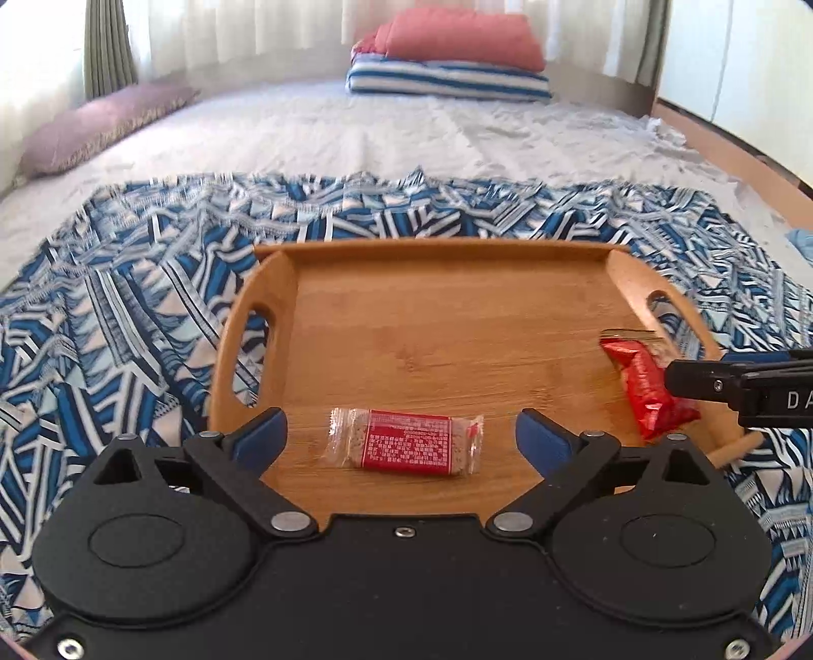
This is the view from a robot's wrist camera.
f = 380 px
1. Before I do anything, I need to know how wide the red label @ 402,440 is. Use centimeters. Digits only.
4.7
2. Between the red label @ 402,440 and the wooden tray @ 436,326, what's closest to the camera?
red label
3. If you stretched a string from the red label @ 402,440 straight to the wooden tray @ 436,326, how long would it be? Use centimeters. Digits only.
10.2
